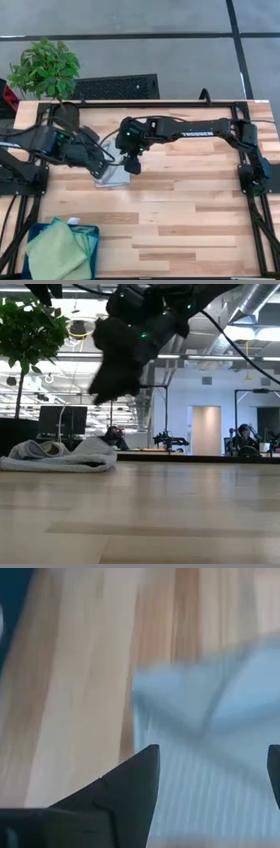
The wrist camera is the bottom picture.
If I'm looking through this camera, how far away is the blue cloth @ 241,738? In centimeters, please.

21.5 cm

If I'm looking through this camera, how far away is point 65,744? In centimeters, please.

27.3 cm

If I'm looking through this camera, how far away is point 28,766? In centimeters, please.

27.8 cm

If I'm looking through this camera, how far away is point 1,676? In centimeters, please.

33.5 cm

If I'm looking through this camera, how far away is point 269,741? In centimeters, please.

20.6 cm

